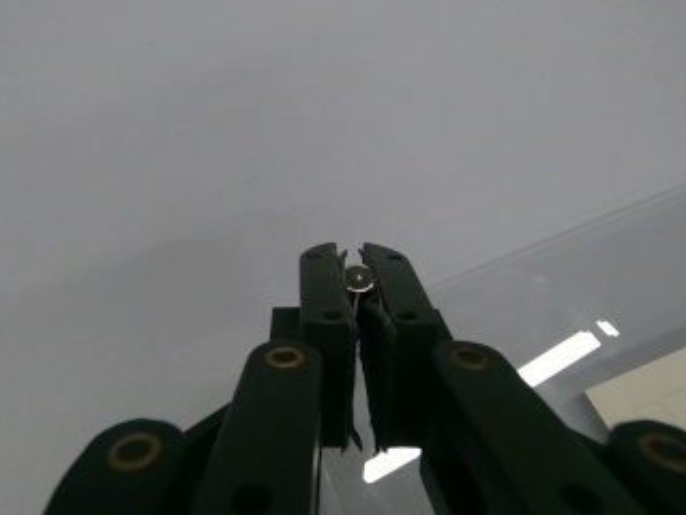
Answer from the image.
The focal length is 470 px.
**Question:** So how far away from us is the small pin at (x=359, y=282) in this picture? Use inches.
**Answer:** about 3.8 in

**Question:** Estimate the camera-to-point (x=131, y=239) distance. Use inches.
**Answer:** about 6.0 in

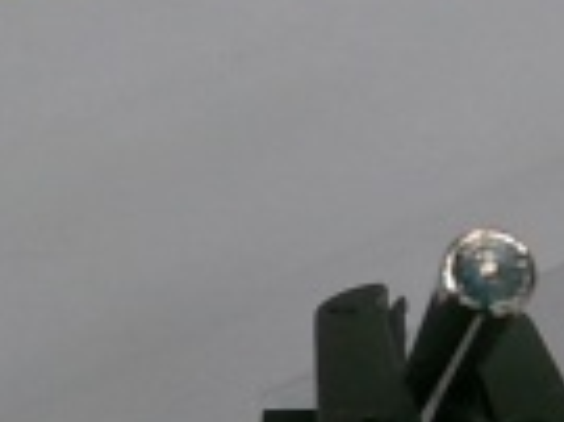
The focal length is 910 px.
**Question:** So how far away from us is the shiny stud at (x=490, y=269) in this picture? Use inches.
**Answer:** about 3.1 in

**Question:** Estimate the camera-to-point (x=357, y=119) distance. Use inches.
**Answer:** about 11.2 in

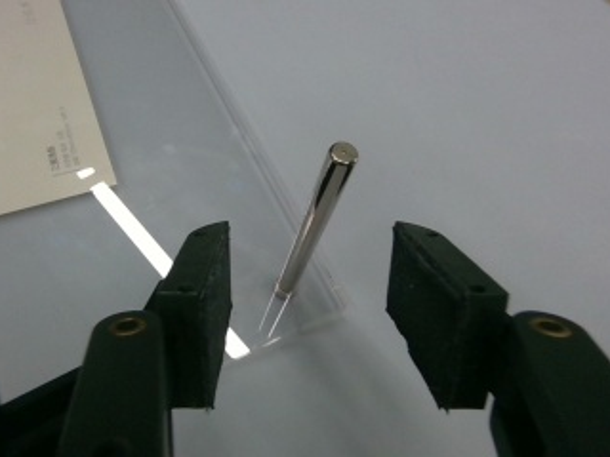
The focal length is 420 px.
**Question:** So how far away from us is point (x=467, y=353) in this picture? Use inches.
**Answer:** about 2.9 in

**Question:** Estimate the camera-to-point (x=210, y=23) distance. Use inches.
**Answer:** about 7.5 in

